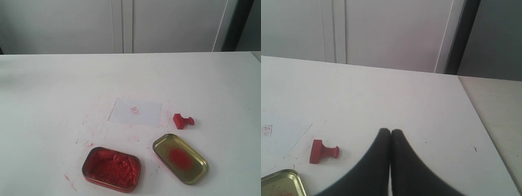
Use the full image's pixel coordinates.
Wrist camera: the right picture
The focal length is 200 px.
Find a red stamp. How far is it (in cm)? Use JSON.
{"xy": [323, 151], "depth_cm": 40.5}
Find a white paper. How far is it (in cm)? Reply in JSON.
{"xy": [277, 135], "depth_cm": 44.5}
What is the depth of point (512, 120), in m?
0.58
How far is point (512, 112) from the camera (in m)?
0.61
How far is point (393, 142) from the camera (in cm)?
9.6
